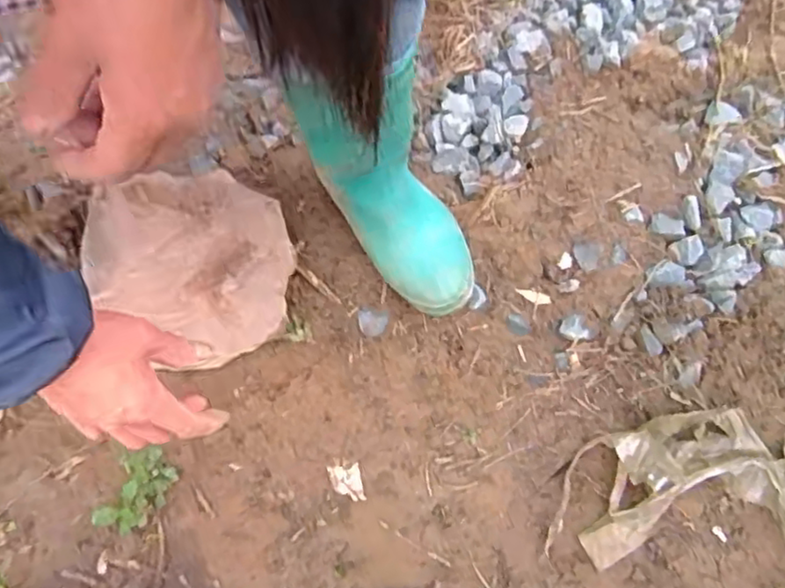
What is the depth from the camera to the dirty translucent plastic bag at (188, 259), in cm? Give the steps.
Edges: (80, 267), (296, 267)
True span across the line of sight ≈ 21.1 cm
Span in the image = 296 − 80 = 216 px
Focal length ≈ 670 px
Distance = focal length × true span / span in the image = 670 × 21.1 / 216 = 65.4 cm
